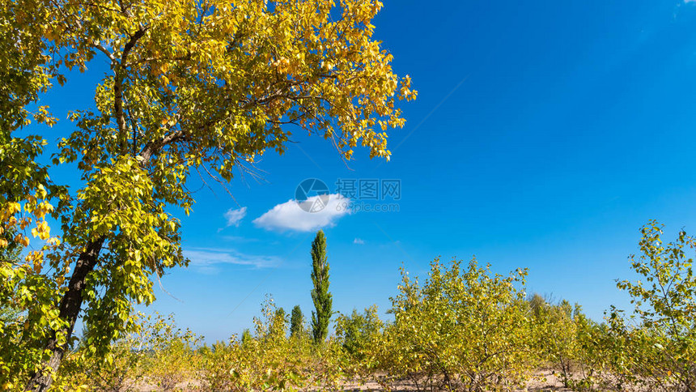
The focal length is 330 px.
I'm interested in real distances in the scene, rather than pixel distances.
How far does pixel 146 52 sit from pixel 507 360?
332 inches

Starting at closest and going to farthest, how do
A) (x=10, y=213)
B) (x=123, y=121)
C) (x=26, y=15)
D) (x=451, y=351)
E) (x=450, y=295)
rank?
(x=10, y=213), (x=26, y=15), (x=123, y=121), (x=451, y=351), (x=450, y=295)

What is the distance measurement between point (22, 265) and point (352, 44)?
515 centimetres

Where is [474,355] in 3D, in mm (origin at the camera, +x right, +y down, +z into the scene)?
(2576, 3250, 6664)

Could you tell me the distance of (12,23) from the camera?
4.52 m

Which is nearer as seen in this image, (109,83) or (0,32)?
(0,32)

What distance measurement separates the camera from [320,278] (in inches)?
1038

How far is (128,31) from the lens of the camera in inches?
180

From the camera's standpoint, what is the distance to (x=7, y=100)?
4.82m

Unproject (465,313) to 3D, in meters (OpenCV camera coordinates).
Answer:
(2.45, 2.45, 6.83)

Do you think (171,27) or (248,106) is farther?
(248,106)

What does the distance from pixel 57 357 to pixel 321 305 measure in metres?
22.2

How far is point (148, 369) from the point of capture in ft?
31.4

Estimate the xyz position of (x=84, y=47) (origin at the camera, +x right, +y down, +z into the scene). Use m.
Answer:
(-3.77, -2.13, 4.69)

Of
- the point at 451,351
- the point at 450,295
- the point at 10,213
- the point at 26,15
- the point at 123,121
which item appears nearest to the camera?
the point at 10,213

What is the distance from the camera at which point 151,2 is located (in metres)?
4.14

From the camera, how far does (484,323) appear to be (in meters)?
6.36

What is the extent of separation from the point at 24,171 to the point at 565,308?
20652mm

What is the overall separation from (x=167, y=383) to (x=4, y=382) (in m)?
9.65

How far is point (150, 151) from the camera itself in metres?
5.30

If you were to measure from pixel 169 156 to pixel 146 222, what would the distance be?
48.6 inches

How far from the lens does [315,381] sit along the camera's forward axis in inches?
157

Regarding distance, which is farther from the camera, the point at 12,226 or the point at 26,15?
the point at 26,15
